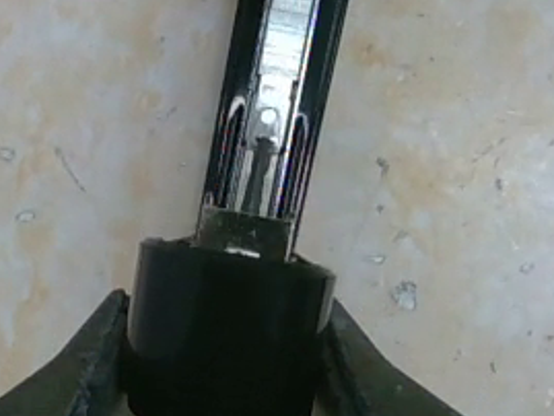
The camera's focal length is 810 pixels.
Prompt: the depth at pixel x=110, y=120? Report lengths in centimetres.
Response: 27.8 centimeters

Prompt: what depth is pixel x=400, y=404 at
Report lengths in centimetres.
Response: 9.4 centimeters

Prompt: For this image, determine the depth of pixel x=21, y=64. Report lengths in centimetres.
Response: 28.5 centimeters

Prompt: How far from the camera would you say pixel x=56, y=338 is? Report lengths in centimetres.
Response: 26.1 centimeters

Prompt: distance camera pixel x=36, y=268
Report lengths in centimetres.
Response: 26.7 centimeters

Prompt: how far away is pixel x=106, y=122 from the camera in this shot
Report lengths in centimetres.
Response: 27.8 centimeters

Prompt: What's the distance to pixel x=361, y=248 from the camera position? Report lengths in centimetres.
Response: 26.3 centimeters

